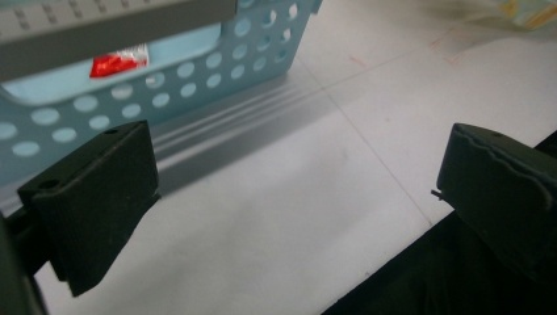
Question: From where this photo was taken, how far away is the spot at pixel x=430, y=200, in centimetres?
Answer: It's 17.0 cm away.

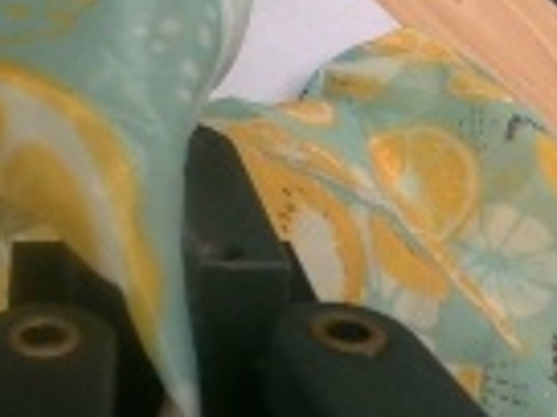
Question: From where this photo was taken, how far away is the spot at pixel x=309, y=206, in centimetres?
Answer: It's 29.9 cm away.

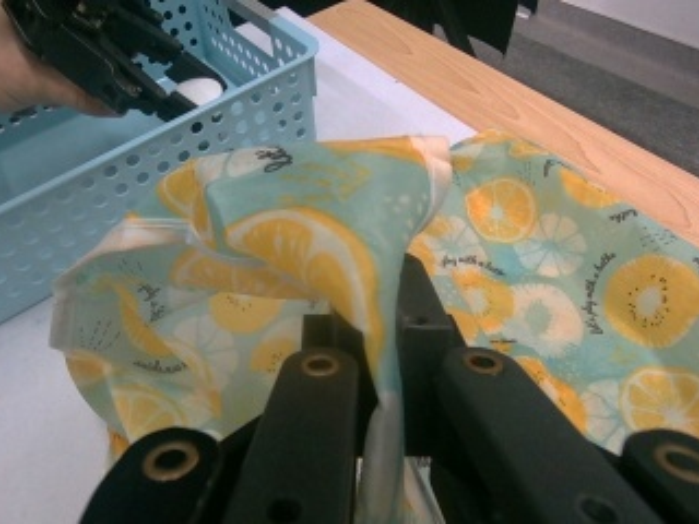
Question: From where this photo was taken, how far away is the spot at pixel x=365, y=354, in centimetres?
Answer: It's 8.1 cm away.

